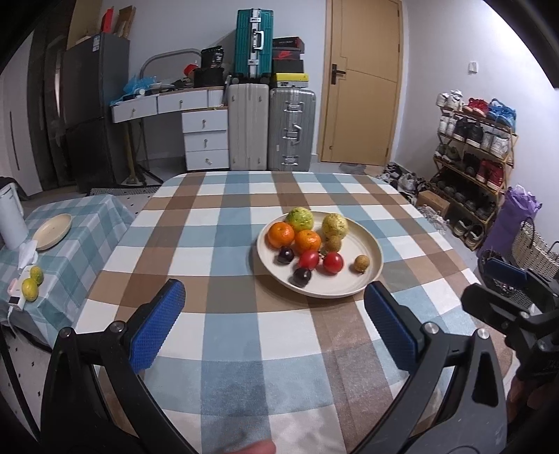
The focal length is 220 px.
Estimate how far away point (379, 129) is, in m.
2.457
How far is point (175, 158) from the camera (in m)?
2.254
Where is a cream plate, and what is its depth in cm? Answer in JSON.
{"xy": [348, 283], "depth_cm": 34.0}
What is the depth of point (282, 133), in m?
1.694
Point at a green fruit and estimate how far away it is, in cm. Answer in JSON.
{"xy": [299, 218], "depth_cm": 41.5}
